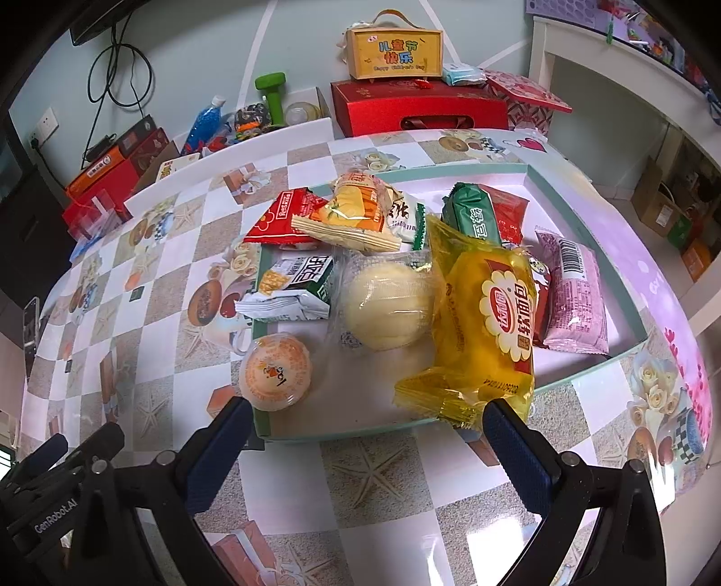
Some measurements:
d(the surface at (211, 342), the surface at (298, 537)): 168mm
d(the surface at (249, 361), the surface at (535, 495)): 161mm
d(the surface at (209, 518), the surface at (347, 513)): 105mm
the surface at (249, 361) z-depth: 160mm
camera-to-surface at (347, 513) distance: 142mm
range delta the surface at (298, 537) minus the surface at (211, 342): -77mm
